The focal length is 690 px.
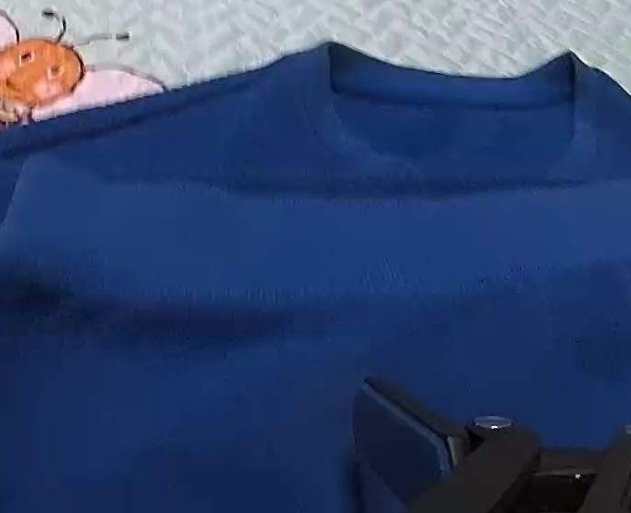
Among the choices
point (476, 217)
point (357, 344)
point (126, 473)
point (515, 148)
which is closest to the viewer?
point (126, 473)

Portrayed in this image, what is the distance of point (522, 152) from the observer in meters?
0.297

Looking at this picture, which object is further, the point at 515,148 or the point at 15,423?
the point at 515,148

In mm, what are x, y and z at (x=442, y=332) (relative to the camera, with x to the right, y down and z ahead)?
(39, 23, 206)

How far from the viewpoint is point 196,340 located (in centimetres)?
19.5

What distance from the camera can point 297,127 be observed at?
27.2 centimetres

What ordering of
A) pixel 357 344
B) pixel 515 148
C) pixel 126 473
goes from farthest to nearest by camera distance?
1. pixel 515 148
2. pixel 357 344
3. pixel 126 473

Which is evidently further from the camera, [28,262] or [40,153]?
[40,153]

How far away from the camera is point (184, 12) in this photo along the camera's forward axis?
0.331 meters

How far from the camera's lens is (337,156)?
27.1 centimetres

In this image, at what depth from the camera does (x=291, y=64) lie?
0.283 metres

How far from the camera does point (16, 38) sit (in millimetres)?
299

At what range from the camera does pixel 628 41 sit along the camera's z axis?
39.8 centimetres

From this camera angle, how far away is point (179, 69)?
300 mm

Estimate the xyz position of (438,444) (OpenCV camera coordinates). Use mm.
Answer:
(22, 32, 115)

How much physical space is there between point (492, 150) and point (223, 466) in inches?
7.40

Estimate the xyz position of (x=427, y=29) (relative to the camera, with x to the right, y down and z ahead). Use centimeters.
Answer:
(6.4, -12.0, 35.8)

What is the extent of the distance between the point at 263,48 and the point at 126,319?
177mm

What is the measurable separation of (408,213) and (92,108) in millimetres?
131

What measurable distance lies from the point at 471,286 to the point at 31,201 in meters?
0.142

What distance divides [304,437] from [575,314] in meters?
0.100

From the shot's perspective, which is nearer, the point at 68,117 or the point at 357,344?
the point at 357,344

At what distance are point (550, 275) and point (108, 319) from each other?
0.143 m
